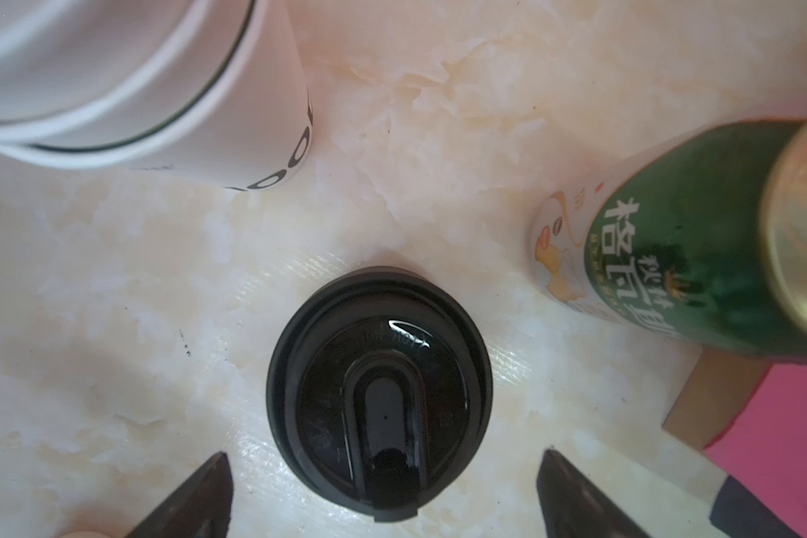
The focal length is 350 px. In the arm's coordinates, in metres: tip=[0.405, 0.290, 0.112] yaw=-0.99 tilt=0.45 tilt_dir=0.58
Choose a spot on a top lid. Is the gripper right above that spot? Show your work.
Top lid: pixel (376, 386)
Spot straight below the gripper: (380, 420)
Gap right in the image ≈ -0.001 m
Gap up in the image ≈ 0.013 m
Image right, in the arm's axes = (cos(yaw), sin(yaw)) = (cos(-0.99), sin(-0.99)) = (0.549, -0.836)
Image up, in the arm's axes = (-sin(yaw), cos(yaw)) = (0.836, 0.549)
Move = gap right * image right + gap up * image up = -0.001 * (0.549, -0.836) + 0.013 * (0.836, 0.549) = (0.010, 0.008) m
Target = tip + move = (0.405, 0.290) + (0.010, 0.008) = (0.415, 0.298) m
Distance to move = sqrt(0.010^2 + 0.008^2) = 0.013 m
Lined up (within 0.02 m)? 0.013 < 0.02, so yes
